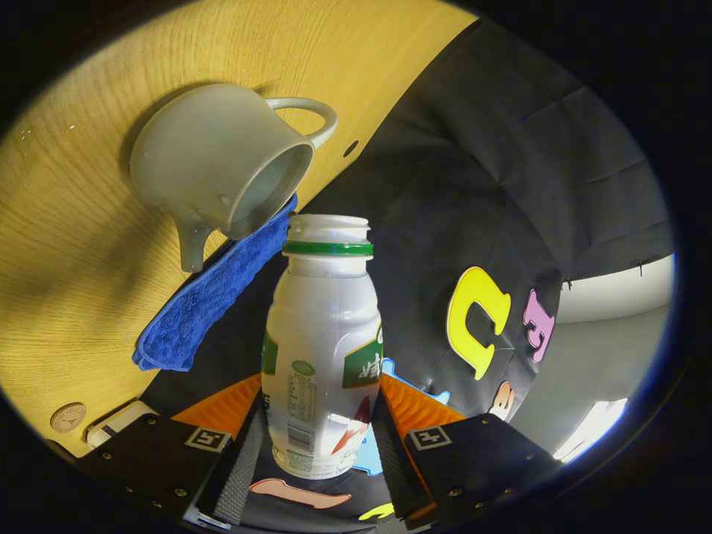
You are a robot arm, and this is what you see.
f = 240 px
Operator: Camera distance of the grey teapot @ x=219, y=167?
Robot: approximately 2.7 in
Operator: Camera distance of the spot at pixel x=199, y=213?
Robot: approximately 3.1 in
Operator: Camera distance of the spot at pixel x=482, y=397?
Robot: approximately 22.9 in
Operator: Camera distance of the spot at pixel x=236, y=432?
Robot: approximately 2.4 in
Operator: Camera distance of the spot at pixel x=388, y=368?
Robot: approximately 18.8 in
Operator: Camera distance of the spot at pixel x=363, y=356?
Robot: approximately 3.3 in
